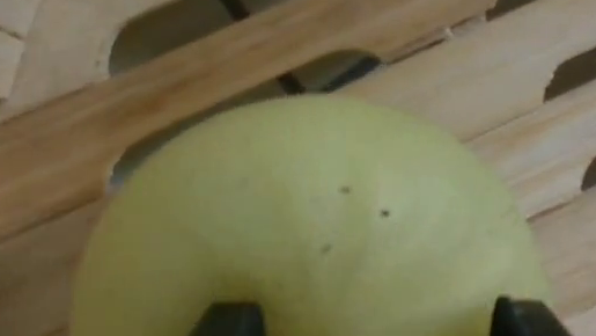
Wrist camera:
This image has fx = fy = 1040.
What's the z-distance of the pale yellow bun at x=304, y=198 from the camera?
11.3 cm.

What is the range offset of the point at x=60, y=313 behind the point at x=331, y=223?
2.3 cm.

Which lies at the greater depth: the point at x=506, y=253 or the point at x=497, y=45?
The point at x=497, y=45.

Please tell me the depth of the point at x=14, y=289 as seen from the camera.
13.5 cm.

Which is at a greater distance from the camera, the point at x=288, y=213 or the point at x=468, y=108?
The point at x=468, y=108.

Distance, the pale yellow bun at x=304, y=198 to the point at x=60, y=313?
4.0 cm.

